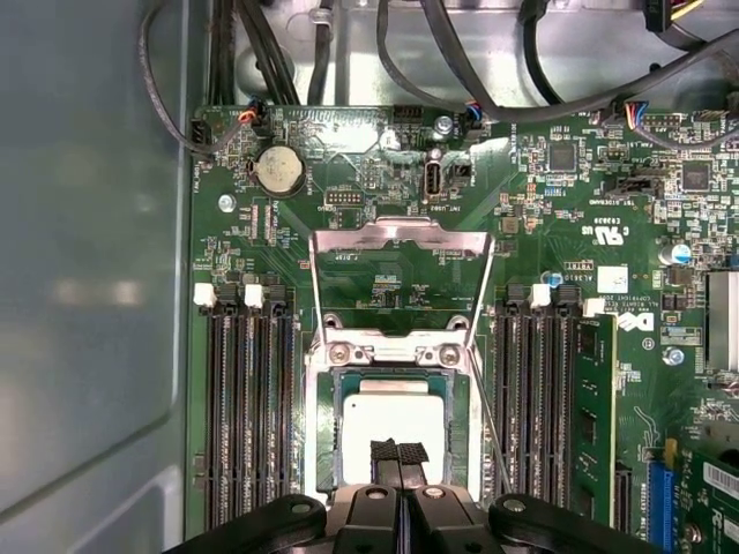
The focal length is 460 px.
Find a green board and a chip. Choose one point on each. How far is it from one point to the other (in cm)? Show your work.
Green board: at (532, 185), depth ≈ 19.8 cm
Chip: at (696, 172), depth ≈ 19.6 cm
Difference in the image plane ≈ 7.1 cm
Depth difference = 19.8 - 19.6 = 0.2 cm
Distance = √(difference in the image plane² + depth difference²) = √(7.1² + 0.2²) = 7.1 cm
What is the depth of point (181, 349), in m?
0.196
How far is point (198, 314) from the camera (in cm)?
19.8
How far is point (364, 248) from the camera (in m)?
0.197
